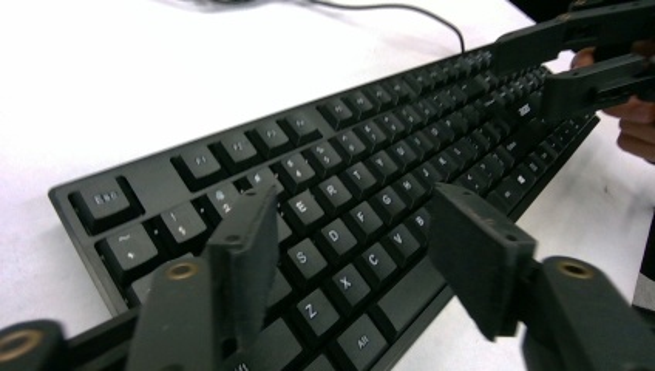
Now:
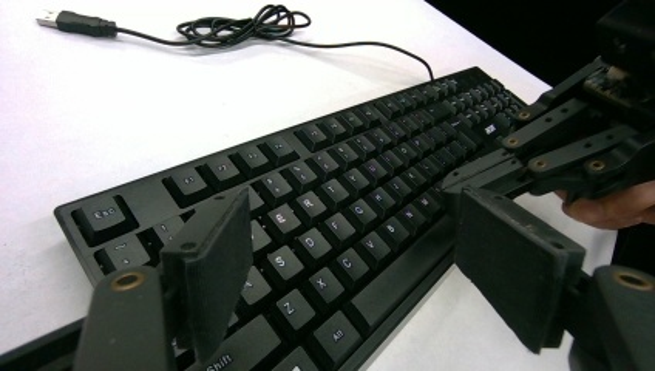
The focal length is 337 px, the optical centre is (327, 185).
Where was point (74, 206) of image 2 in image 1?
[71, 188]
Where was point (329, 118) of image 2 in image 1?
[355, 92]
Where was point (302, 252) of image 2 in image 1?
[325, 247]
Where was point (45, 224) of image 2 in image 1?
[40, 205]
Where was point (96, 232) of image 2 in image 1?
[97, 220]
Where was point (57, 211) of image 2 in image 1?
[53, 193]
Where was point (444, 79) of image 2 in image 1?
[477, 51]
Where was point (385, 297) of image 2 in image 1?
[413, 299]
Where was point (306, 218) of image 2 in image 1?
[330, 207]
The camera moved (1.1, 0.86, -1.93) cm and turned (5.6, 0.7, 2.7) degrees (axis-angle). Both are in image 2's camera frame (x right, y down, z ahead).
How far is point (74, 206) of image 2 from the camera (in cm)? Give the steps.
Same point in image 1: (71, 188)
Lens distortion: small
Corrected for the turn = (71, 188) rotated by (-5.6, -0.7, -2.7) degrees = (64, 234)
Shift in y = 234 - 206 = 28 px
Pixels from centre = 234 - 185 = 49 px
Depth = (focal length × move down - pixels from centre × move ahead) / shift = (337 × 0.86 - 49 × (-1.93)) / 28 = (289.82 - (-94.57)) / 28 = 384.39 / 28 = 13.7 cm
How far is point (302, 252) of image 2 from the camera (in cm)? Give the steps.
Same point in image 1: (325, 247)
Lens distortion: small
Corrected for the turn = (325, 247) rotated by (-5.6, -0.7, -2.7) degrees = (325, 282)
Shift in y = 282 - 252 = 30 px
Pixels from centre = 282 - 185 = 97 px
Depth = (focal length × move down - pixels from centre × move ahead) / shift = (337 × 0.86 - 97 × (-1.93)) / 30 = (289.82 - (-187.21)) / 30 = 477.03 / 30 = 15.9 cm
